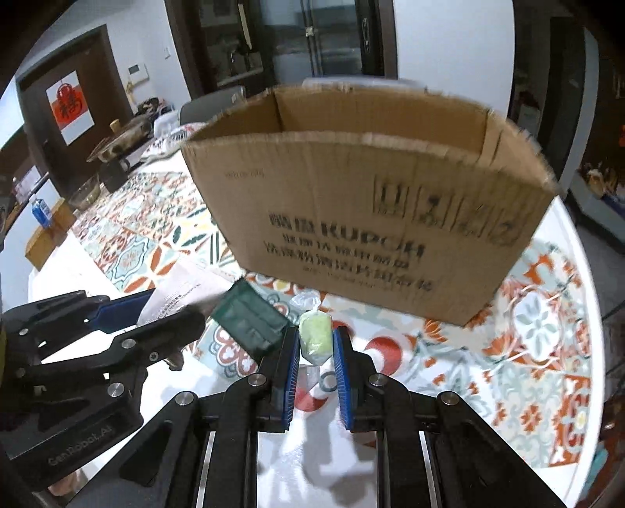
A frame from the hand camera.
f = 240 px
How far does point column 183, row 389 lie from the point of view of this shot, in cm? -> Roughly 18.0 cm.
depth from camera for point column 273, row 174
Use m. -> Depth: 0.127 m.
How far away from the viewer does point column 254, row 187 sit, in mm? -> Estimated at 140 mm.
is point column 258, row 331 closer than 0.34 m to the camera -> yes
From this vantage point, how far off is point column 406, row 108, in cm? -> Close to 17.8 cm.
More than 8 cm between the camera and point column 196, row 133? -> yes
